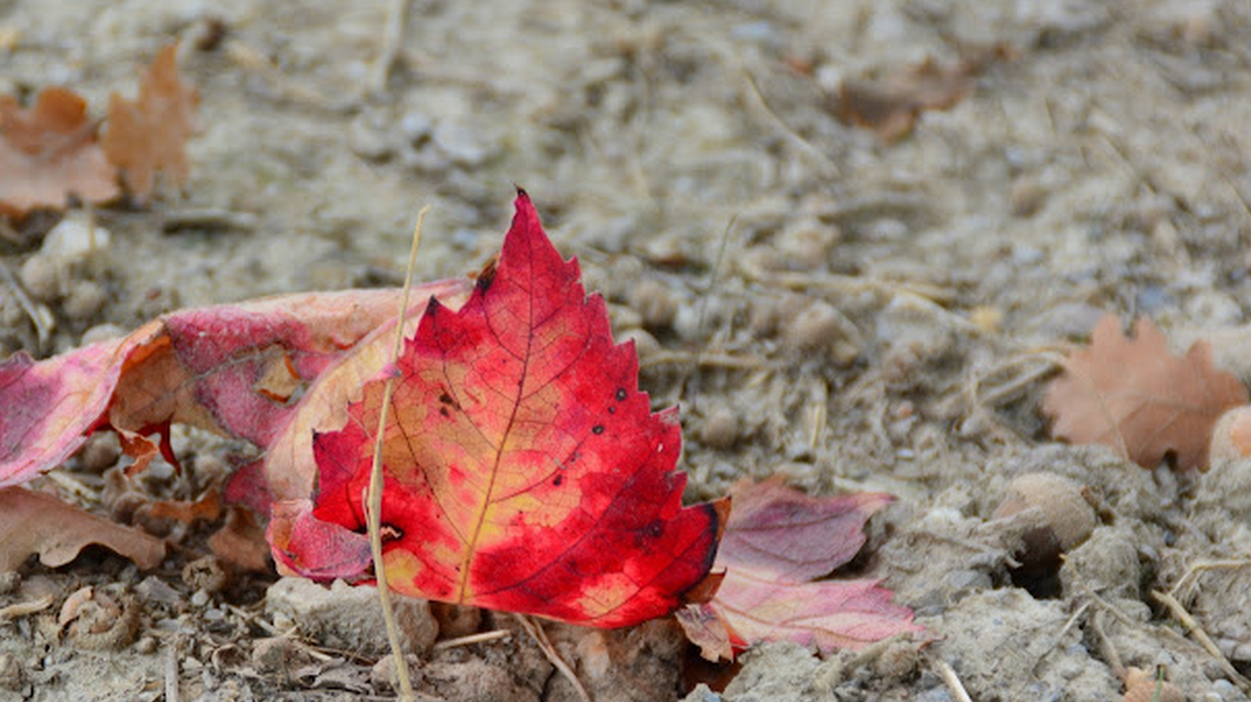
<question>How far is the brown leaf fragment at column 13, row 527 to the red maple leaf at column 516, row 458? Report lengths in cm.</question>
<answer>8.9 cm</answer>
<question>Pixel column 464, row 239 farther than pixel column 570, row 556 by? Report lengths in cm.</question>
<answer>11.7 cm</answer>
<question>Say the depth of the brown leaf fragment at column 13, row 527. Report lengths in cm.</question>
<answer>30.2 cm</answer>
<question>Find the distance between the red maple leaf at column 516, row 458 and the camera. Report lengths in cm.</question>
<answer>27.2 cm</answer>
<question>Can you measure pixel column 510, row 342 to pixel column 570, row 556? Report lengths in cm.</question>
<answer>3.5 cm</answer>
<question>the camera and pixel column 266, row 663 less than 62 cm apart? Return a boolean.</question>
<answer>true</answer>
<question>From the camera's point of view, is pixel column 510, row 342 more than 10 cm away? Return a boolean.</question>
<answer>true</answer>
